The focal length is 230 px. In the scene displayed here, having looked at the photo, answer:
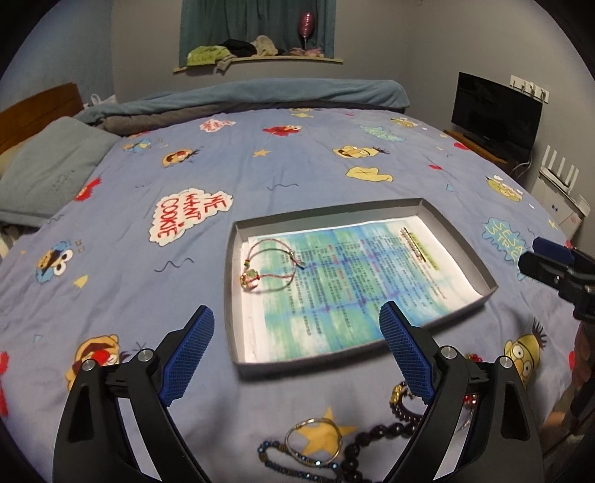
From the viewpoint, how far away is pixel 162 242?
30.6 cm

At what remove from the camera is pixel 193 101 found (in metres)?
0.840

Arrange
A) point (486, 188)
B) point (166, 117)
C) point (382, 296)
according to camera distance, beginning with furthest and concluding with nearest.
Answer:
point (166, 117) → point (486, 188) → point (382, 296)

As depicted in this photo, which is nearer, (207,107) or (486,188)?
(486,188)

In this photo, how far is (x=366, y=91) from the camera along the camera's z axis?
973 mm

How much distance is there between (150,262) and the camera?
0.277m

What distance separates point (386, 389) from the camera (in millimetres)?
165

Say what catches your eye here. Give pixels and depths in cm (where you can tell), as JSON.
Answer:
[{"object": "shallow grey tray", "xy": [230, 282], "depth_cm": 23.3}, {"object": "pink cord bracelet", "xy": [273, 266]}]

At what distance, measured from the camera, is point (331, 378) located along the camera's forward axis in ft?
0.583

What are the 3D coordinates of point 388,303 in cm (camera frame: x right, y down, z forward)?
(4.6, 2.9, 10.7)

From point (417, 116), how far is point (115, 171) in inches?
93.39

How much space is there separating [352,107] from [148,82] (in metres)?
1.896

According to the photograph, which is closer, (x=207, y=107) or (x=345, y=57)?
(x=207, y=107)

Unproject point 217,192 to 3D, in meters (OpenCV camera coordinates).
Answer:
(-0.150, -0.100, 0.404)

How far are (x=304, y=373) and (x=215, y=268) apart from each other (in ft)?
0.551

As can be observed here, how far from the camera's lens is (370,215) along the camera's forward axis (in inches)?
12.91

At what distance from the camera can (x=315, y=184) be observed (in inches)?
16.40

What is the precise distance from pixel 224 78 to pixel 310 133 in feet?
5.524
